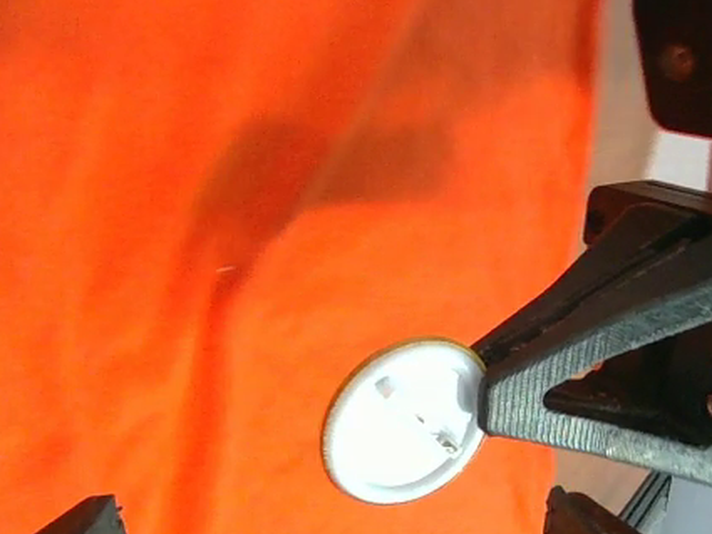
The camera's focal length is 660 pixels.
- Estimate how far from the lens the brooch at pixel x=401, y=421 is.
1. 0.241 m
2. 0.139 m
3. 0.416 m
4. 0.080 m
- 2
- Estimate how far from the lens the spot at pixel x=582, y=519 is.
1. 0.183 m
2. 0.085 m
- 2
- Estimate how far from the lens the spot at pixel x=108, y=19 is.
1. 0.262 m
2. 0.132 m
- 2
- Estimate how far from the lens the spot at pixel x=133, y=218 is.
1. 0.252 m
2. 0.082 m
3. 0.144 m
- 3
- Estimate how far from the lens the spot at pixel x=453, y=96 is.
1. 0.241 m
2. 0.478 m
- 1
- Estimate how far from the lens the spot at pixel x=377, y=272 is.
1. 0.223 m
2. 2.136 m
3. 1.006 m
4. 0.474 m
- 1
